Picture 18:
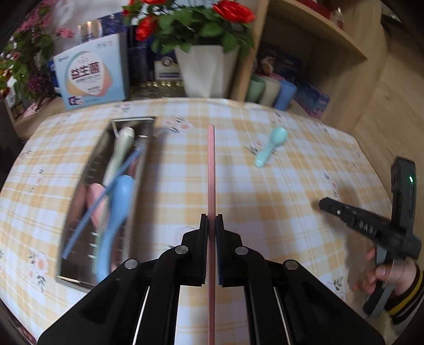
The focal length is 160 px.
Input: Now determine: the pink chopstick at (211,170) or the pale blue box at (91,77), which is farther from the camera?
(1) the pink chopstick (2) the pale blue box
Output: (2)
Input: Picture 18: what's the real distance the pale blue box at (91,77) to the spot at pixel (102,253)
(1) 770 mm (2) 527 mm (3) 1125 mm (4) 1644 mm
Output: (2)
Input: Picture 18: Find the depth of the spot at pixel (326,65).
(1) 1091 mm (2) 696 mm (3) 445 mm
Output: (3)
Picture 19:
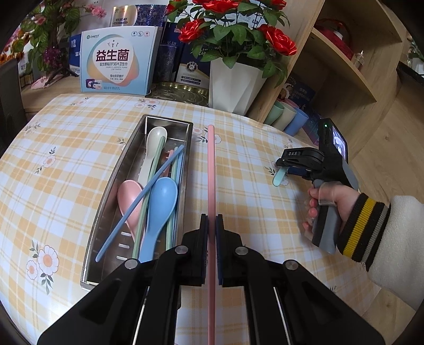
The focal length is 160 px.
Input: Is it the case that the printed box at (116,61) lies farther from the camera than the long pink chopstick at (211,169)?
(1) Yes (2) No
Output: (1)
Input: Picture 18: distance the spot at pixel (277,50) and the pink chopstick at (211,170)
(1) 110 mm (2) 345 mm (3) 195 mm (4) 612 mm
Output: (4)
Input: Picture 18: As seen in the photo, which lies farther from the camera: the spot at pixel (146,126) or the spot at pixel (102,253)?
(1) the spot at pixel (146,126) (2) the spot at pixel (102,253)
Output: (1)
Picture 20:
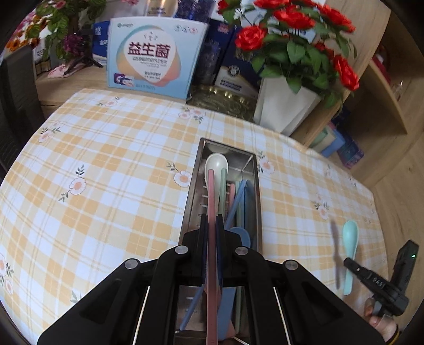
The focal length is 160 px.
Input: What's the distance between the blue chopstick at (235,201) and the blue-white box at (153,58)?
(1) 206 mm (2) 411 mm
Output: (2)
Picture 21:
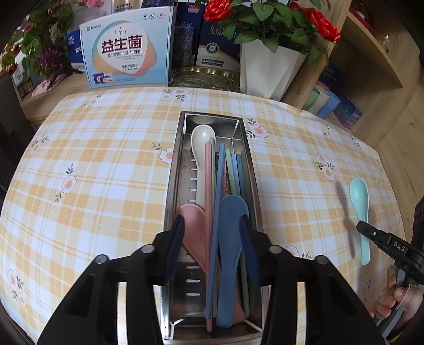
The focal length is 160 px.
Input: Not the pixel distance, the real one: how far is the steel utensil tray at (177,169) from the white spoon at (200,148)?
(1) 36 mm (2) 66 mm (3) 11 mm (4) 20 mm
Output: (2)
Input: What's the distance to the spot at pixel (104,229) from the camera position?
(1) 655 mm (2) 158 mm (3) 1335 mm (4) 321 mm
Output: (2)
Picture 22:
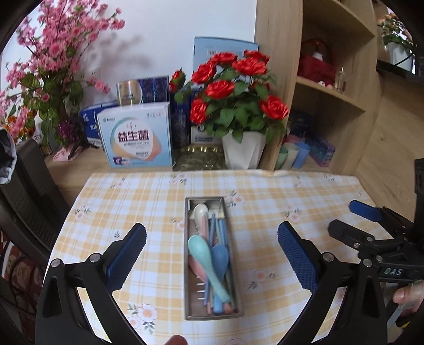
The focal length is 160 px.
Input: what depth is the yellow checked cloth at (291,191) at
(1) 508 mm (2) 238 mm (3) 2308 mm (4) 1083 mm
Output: (1)
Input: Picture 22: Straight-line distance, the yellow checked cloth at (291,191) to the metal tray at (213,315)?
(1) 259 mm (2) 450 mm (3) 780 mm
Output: (2)
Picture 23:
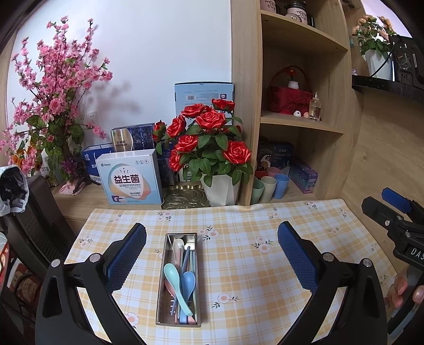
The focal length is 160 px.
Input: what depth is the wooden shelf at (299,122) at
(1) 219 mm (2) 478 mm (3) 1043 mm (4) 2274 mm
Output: (2)
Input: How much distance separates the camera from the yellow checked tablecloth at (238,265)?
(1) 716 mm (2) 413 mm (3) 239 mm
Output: (2)
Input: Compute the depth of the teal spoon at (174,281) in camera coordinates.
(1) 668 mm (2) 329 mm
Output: (2)
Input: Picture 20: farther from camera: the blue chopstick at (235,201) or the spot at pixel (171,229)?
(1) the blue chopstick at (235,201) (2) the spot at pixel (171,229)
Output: (1)
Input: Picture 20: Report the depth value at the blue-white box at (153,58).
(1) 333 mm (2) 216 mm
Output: (1)
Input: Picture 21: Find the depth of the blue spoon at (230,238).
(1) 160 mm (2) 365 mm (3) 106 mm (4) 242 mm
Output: (1)
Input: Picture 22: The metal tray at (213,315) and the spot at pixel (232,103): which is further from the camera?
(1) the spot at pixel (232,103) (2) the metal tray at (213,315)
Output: (1)
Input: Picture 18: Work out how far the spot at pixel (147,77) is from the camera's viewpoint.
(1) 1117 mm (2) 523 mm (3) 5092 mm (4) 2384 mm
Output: (2)
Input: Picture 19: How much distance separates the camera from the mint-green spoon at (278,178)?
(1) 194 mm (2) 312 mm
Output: (2)
